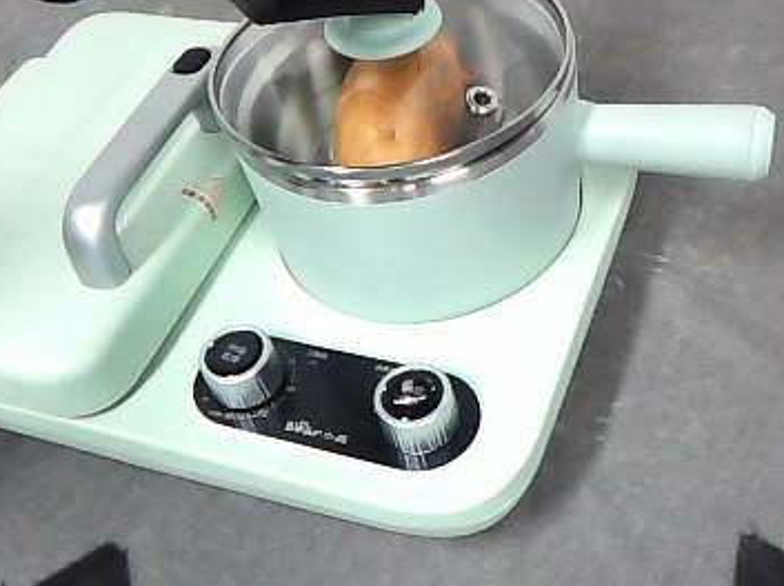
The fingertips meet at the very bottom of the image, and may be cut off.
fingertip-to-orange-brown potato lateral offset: Left 1.5 centimeters
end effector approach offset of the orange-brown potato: 32.8 centimeters
